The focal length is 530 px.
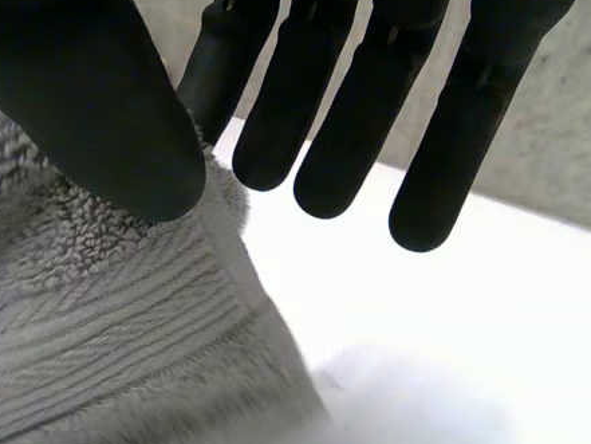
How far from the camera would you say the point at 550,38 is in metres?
0.537

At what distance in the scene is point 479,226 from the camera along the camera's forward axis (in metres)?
0.507

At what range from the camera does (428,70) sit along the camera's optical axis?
2.022 feet

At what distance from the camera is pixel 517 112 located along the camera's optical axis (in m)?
0.573

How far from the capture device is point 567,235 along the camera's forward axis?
0.504m

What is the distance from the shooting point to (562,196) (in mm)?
573

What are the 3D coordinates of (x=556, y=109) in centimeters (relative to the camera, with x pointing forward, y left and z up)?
(55.3, -26.2, 11.3)

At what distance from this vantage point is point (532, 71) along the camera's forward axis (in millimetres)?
555

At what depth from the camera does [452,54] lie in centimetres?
59.6

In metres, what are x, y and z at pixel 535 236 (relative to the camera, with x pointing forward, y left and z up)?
(0.499, -0.218, -0.014)
